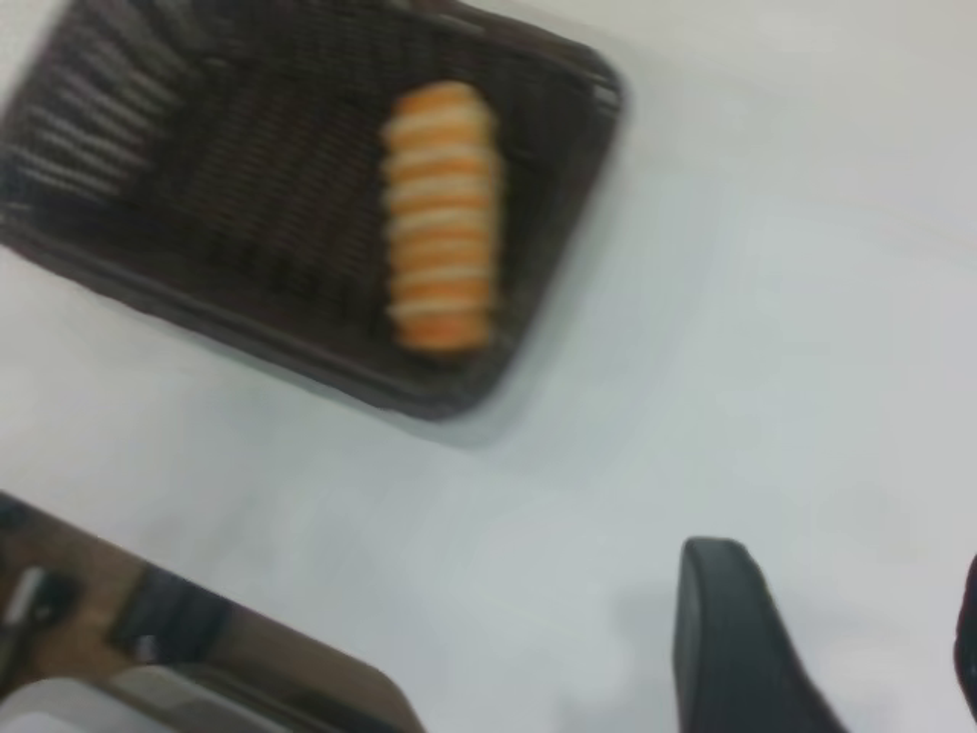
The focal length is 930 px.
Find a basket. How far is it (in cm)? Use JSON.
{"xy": [191, 151], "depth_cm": 56.3}
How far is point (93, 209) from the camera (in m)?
0.53
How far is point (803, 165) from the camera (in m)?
0.53
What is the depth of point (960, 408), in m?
0.49
